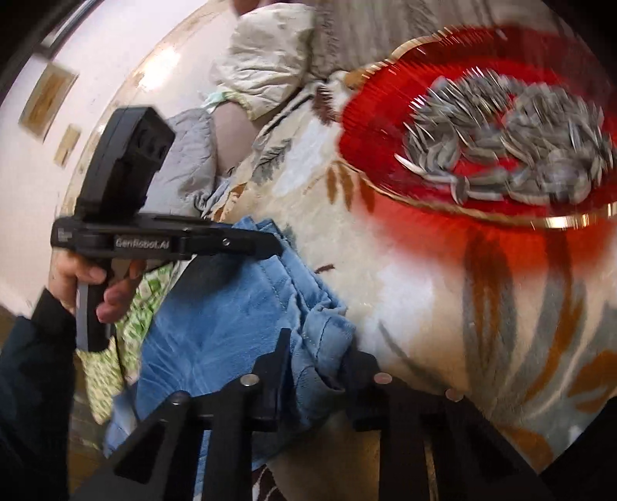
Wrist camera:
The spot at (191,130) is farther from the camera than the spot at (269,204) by 0.204 metres.
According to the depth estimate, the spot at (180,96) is 0.604 metres from the camera.
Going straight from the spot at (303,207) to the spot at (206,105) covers 0.568 metres.
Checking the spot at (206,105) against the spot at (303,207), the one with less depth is the spot at (303,207).
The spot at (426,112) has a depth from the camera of 0.132 metres.
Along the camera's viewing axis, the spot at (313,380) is 0.095 metres out.
